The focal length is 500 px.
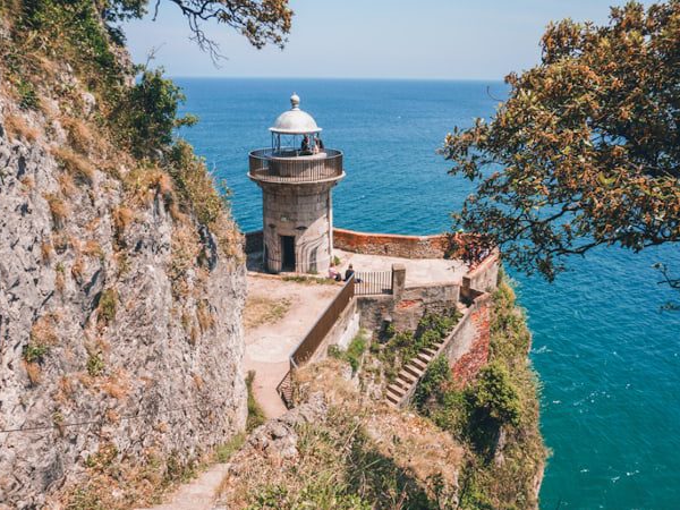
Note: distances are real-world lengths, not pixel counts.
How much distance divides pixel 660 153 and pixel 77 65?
11.5m

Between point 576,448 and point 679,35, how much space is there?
19211mm

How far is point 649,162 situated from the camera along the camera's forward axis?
8.09 meters

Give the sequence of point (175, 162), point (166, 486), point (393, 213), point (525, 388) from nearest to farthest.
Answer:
point (166, 486), point (175, 162), point (525, 388), point (393, 213)

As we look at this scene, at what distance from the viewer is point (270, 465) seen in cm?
868

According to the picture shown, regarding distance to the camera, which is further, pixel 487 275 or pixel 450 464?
pixel 487 275

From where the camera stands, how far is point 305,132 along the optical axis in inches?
841

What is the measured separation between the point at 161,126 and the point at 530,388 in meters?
18.8

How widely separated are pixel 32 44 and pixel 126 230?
12.5 ft

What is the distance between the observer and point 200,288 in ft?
38.7

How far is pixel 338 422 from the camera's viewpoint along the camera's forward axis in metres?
11.4

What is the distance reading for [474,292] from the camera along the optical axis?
22.7 metres

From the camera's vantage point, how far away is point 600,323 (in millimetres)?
30153

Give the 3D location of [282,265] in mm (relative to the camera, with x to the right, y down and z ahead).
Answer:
(-2733, 517, 23851)

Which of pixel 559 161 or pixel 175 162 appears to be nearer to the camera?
pixel 559 161

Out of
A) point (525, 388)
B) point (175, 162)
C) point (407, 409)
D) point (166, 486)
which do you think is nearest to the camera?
point (166, 486)

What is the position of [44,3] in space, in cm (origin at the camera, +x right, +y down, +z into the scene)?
(-591, -503, 1009)

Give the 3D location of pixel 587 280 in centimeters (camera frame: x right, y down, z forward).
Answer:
(1808, 186, 3581)

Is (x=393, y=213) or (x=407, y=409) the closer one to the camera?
(x=407, y=409)

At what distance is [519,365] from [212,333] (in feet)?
54.2

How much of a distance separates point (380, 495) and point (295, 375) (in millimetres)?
5648

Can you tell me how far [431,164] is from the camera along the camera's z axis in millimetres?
68351

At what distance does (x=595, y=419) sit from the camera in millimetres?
22917
